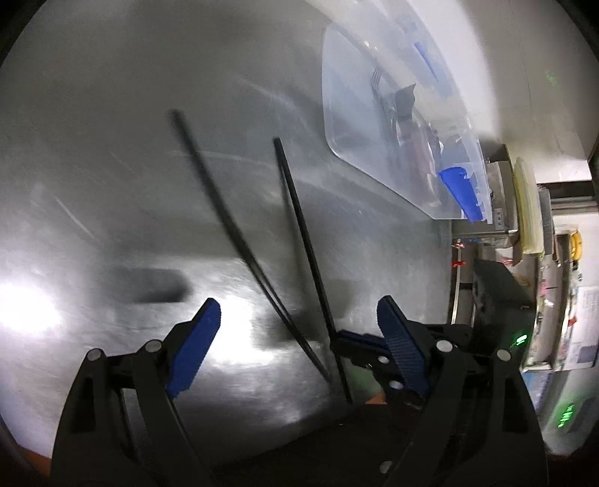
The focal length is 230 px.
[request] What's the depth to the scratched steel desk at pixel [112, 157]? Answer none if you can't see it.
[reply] roughly 3.9 inches
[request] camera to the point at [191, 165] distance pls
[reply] roughly 5.3 inches
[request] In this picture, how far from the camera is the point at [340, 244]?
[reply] roughly 9.2 inches
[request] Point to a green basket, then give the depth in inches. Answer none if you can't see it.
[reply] none
